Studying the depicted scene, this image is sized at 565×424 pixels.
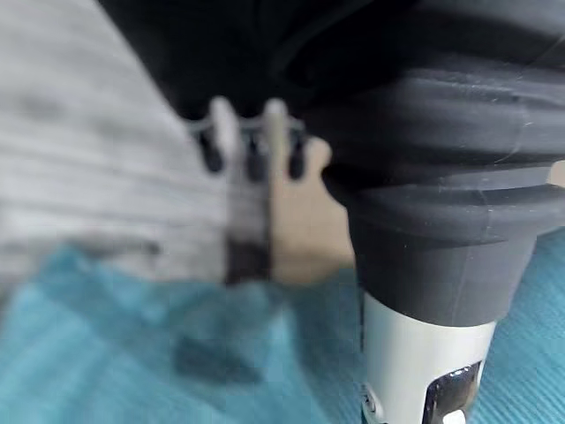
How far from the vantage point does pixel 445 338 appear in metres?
0.08

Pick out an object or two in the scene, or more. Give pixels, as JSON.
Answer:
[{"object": "teal cloth", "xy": [133, 353]}]

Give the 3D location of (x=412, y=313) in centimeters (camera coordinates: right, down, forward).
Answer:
(3.4, 2.4, 7.7)

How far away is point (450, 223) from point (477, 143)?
0.055 feet

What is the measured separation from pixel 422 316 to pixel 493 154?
0.145ft

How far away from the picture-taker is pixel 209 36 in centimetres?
7.1

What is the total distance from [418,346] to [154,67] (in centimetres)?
11.5

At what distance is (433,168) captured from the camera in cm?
6.0

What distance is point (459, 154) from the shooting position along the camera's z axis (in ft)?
0.18

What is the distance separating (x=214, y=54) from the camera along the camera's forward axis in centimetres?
7.8

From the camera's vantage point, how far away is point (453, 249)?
0.215 feet

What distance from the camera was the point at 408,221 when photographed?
0.207 feet

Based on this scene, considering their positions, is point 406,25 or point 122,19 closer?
point 406,25

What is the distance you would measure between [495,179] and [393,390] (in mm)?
72

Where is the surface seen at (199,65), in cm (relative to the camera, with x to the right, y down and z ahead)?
(-2.7, -4.9, 8.3)

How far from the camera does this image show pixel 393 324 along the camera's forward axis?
0.269 ft

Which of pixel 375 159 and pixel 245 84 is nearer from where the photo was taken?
pixel 375 159
